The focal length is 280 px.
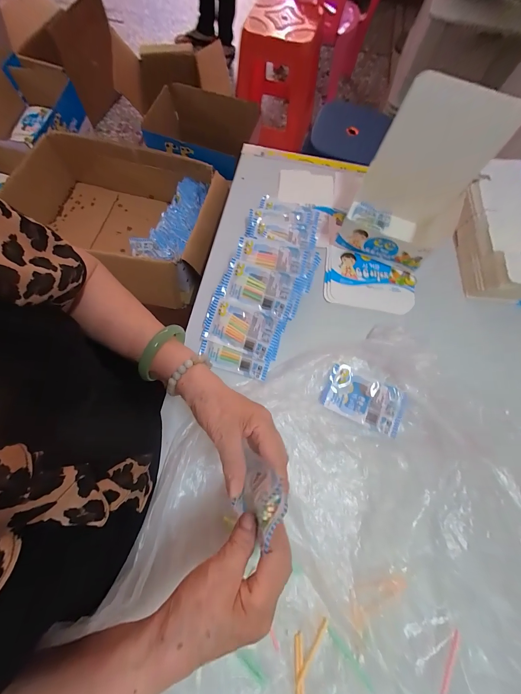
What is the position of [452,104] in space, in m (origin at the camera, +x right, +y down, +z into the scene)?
(0.243, -0.311, 0.349)

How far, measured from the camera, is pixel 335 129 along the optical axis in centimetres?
110.0

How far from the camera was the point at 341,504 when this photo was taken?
37.1cm

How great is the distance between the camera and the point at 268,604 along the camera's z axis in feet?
0.76

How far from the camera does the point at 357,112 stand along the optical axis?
106.0 cm

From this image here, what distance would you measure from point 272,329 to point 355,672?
38.7 centimetres

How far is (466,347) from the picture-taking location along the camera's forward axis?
560 millimetres

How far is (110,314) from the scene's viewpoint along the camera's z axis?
31.4 centimetres

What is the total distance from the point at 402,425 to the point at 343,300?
20.0 centimetres

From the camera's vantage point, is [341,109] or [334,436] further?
[341,109]

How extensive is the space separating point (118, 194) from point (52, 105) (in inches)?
20.94

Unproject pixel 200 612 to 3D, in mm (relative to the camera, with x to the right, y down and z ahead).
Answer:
(-46, 196, 219)

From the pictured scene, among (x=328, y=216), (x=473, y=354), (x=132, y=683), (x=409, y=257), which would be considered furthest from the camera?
(x=473, y=354)

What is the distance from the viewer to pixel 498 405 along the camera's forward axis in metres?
0.53

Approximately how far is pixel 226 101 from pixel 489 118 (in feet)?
2.53

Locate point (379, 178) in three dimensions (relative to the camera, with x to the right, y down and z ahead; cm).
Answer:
(20.2, -29.4, 47.4)

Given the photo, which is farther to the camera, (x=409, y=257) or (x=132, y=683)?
(x=409, y=257)

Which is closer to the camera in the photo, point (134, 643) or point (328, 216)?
point (134, 643)

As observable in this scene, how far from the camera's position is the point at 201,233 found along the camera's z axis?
613 millimetres

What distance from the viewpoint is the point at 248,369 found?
0.41 meters

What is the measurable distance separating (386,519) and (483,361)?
368mm

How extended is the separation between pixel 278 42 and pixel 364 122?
1.473 ft

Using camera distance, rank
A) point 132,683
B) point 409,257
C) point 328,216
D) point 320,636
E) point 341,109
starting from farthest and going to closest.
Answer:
point 341,109, point 328,216, point 409,257, point 320,636, point 132,683
